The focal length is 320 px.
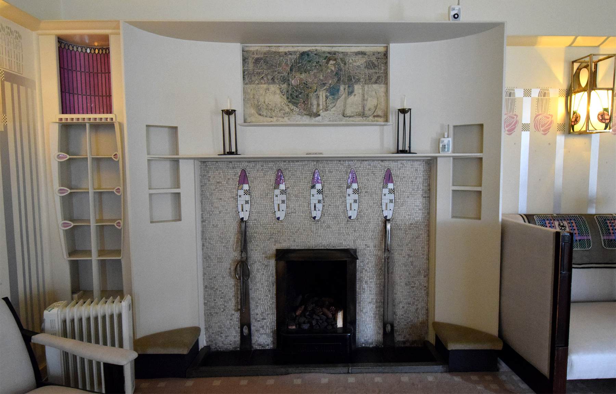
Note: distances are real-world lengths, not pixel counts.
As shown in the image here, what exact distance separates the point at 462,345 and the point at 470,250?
0.71 meters

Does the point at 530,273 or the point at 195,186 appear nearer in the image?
the point at 530,273

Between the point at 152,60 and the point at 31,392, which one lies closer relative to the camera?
the point at 31,392

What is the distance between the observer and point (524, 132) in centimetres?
273

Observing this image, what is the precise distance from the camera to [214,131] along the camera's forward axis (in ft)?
8.12

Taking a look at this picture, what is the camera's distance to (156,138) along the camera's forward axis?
250 cm

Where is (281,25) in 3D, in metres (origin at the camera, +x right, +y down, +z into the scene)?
(-0.18, -1.17, 2.18)

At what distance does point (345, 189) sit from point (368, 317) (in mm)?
1086

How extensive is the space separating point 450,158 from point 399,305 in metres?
1.27

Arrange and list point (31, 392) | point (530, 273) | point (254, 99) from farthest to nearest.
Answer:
point (254, 99), point (530, 273), point (31, 392)

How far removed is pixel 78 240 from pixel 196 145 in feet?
4.10

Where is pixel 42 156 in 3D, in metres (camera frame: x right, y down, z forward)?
(-1.97, -0.30, 2.38)

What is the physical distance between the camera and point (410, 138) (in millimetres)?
2473

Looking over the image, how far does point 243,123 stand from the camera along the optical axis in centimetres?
241

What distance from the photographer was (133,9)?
2.46 meters

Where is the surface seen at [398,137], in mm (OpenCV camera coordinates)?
(698, -458, 2465)

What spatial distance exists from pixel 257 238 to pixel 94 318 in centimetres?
121

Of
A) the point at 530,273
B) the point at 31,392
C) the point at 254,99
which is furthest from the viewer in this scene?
the point at 254,99

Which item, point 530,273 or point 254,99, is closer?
point 530,273

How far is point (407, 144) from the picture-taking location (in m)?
2.51

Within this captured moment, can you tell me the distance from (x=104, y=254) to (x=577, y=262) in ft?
12.2

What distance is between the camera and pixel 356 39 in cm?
239

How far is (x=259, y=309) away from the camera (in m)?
2.68
